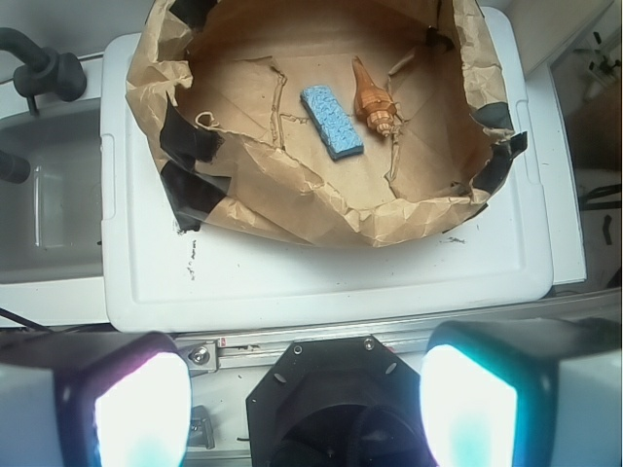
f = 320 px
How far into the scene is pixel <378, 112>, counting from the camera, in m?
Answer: Around 0.282 meters.
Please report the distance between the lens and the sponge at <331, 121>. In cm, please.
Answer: Around 29.0 centimeters.
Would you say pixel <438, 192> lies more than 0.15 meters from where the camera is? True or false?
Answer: True.
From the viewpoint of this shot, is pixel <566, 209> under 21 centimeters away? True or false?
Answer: False.
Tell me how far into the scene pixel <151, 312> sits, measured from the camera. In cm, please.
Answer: Around 30.2 centimeters.
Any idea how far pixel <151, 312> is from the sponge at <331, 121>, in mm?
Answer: Around 246 millimeters.
